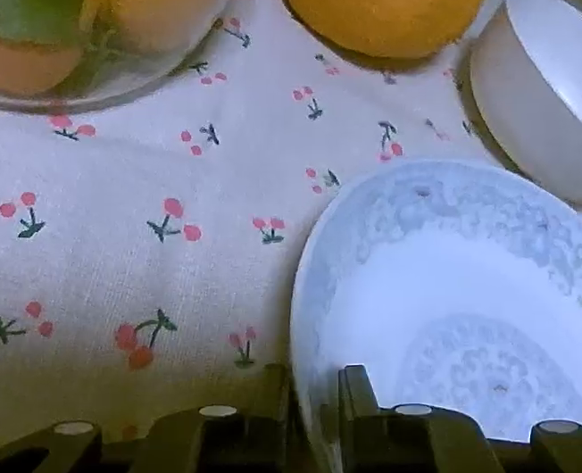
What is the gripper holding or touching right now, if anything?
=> The gripper's dark fingers are at the rim of the plate, with one on either side of it, though it's hard to tell if they are gripping it yet.
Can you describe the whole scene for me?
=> A pale plate or shallow dish with a bluish pattern sits on a light cloth printed with small red cherries and green leaves. Behind it are part of a white bowl or cup, a round orange object, and a clear container with green and orange things inside. The dark parts of a gripper show along the bottom edge.
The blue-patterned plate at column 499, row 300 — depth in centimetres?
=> 21.7 centimetres
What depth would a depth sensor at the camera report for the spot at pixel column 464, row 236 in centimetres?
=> 22.1 centimetres
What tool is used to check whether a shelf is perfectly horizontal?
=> A spirit level.
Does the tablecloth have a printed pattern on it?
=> Yes, it does.
